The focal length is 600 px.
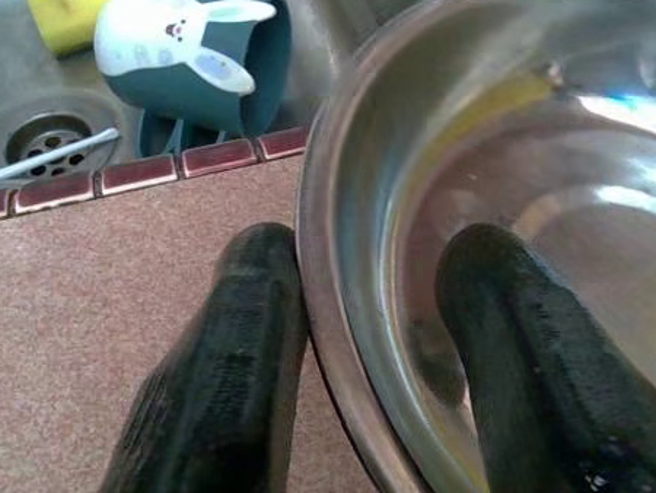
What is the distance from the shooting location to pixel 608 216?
5.75 inches

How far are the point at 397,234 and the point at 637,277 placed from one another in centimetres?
6.2

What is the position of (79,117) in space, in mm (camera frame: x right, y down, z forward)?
(-158, -82, 367)

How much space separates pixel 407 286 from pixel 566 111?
0.225ft

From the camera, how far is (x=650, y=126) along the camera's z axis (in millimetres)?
151

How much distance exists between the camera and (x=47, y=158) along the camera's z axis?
350 mm

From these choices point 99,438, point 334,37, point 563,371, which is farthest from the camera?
point 334,37

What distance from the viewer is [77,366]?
120 mm

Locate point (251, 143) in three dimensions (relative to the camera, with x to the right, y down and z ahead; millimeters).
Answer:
(-20, -27, 150)

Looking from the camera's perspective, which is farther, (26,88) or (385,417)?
(26,88)

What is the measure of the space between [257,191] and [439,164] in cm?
4.4

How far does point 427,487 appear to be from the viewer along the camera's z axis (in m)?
0.073

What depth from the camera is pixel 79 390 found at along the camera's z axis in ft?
0.385

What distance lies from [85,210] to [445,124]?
3.44 inches

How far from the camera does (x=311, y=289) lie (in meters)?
0.087

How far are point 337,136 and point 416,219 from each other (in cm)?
3.3

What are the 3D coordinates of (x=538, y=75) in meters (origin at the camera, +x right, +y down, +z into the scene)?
(0.054, -0.044, 0.145)

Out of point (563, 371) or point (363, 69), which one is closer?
point (563, 371)

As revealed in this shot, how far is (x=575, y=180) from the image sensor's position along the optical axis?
0.488ft

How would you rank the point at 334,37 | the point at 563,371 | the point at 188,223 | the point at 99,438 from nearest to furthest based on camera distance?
1. the point at 563,371
2. the point at 99,438
3. the point at 188,223
4. the point at 334,37

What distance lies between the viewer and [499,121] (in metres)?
0.144

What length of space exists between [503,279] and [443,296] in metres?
0.016

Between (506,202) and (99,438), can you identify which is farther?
(506,202)
